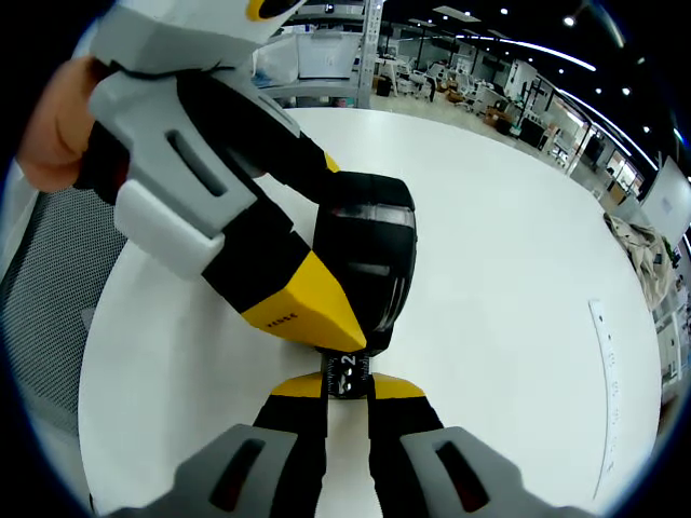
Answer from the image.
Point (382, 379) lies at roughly 9.3 centimeters from the camera.
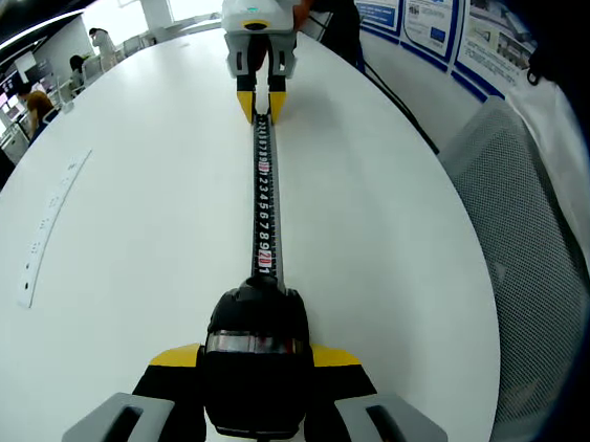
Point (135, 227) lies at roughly 18.4 centimeters from the camera.
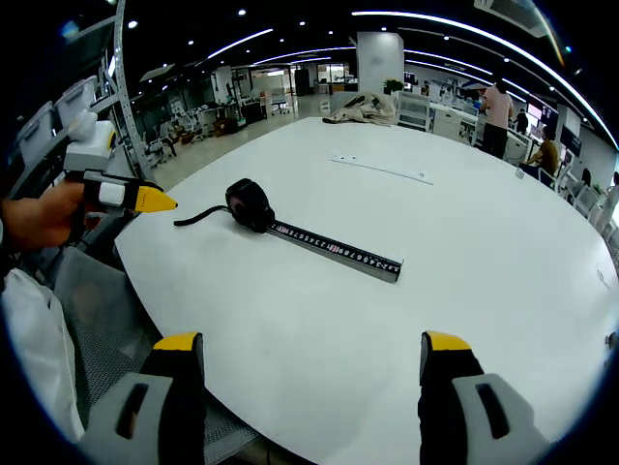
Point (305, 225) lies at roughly 36.6 centimeters from the camera.
